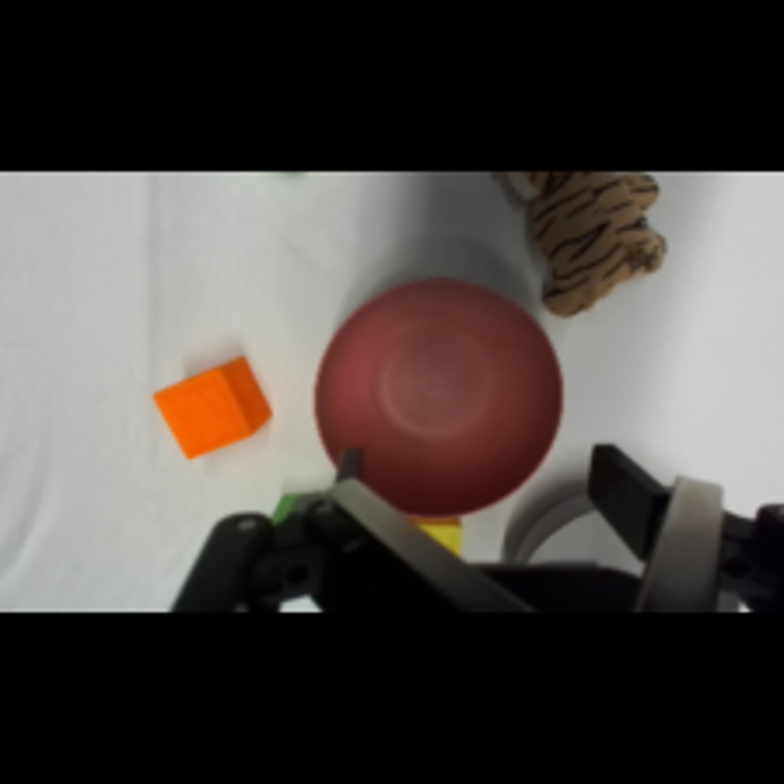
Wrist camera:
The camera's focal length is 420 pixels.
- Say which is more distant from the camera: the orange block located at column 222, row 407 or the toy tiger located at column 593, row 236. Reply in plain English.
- Between the orange block located at column 222, row 407 and the toy tiger located at column 593, row 236, the object deeper in the scene is the orange block.
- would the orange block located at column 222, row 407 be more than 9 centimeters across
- Nope
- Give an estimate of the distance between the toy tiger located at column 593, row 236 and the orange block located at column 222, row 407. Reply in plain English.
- The Euclidean distance from the toy tiger located at column 593, row 236 to the orange block located at column 222, row 407 measures 276 millimeters.
